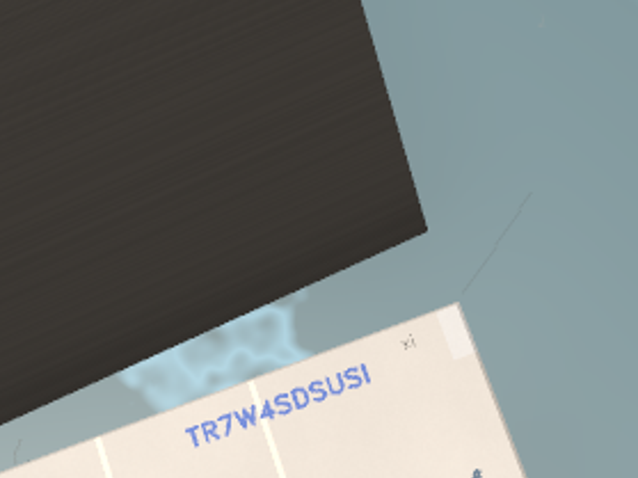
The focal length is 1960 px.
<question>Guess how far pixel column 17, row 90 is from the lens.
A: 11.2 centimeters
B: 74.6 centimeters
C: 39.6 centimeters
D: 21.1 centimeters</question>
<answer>C</answer>
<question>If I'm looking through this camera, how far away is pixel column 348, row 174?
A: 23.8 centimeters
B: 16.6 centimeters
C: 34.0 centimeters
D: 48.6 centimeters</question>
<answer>D</answer>
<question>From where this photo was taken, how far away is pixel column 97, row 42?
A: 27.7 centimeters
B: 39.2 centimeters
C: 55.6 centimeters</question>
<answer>B</answer>
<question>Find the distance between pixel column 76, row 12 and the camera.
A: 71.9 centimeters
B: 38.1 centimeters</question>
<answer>B</answer>
